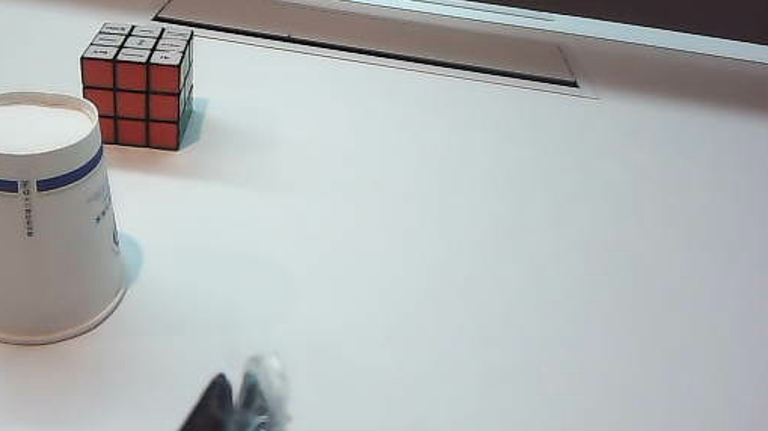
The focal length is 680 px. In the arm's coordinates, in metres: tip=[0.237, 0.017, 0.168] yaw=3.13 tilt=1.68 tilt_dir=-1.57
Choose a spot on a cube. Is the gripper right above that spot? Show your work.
Cube: pixel (138, 85)
Spot straight below the gripper: below the image
Offset right in the image ≈ -0.085 m
Offset up in the image ≈ 0.298 m
Image right, in the arm's axes = (cos(yaw), sin(yaw)) = (cos(3.13), sin(3.13)) = (-1.000, 0.012)
Image up, in the arm's axes = (-sin(yaw), cos(yaw)) = (-0.012, -1.000)
Move = offset right · image right + offset up · image up = -0.085 · (-1.000, 0.012) + 0.298 · (-0.012, -1.000) = (0.081, -0.299) m
Goal = tip + move = (0.237, 0.017) + (0.081, -0.299) = (0.318, -0.282) m
Length of the move = √(0.081² + (-0.299)²) = 0.310 m
Lined up (within 0.02 m)? 0.310 ≥ 0.02, so no
